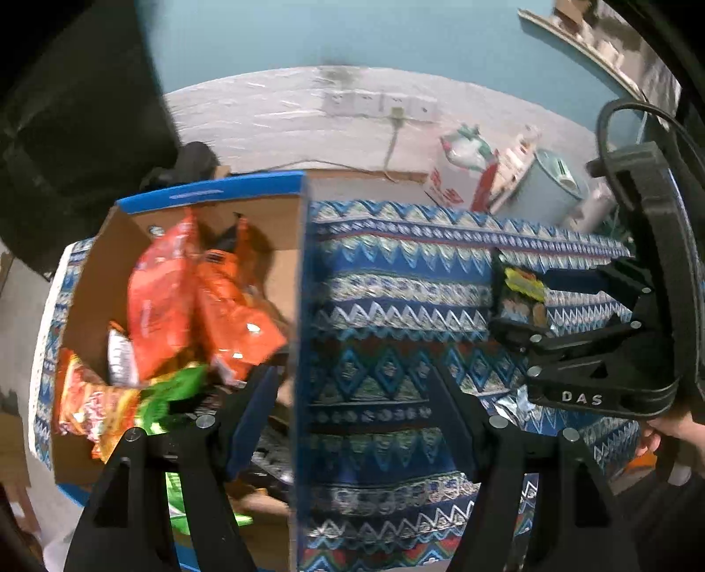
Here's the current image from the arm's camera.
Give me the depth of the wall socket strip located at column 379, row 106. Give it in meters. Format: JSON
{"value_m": 0.659}

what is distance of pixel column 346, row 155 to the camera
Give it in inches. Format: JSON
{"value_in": 32.7}

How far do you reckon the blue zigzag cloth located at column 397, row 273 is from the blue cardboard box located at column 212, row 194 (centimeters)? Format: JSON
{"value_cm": 20.9}

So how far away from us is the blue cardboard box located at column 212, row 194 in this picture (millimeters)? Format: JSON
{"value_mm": 220}

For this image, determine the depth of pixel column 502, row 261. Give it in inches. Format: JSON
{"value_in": 11.8}

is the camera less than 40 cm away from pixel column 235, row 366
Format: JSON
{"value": true}

